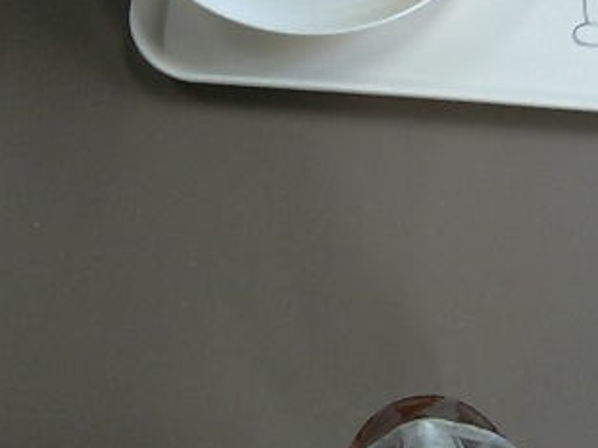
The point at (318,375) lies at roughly 41.3 centimeters from the camera.
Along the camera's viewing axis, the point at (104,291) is 42.9 centimeters out.
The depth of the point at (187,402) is 41.8 centimeters.
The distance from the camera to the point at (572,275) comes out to 40.7 centimeters.
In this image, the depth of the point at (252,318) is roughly 42.0 centimeters.
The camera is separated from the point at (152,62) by 43.2 centimeters.
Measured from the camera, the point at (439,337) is 41.0 centimeters away.
